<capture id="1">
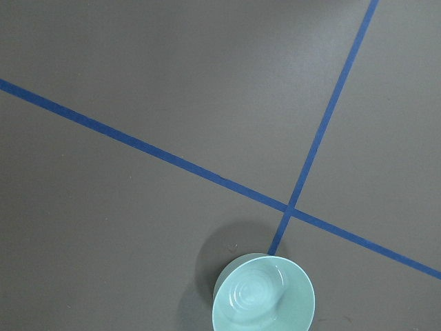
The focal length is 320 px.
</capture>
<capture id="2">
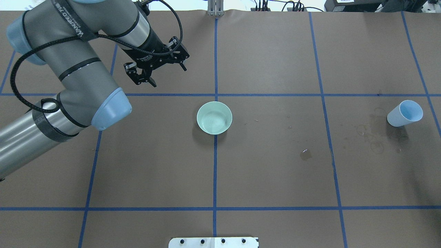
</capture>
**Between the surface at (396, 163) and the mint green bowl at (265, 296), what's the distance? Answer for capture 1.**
24.6 centimetres

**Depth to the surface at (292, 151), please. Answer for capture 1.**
39.3 centimetres

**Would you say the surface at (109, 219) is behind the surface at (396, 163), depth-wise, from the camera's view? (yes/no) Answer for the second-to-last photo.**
No

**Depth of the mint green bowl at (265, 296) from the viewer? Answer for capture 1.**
39.3 centimetres

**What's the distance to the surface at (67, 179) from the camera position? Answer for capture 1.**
33.9 centimetres

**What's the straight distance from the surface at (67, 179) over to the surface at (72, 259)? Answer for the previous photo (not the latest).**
8.7 centimetres

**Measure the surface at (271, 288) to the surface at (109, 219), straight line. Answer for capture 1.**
21.0 centimetres

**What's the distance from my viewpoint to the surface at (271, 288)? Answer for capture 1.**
39.3 centimetres

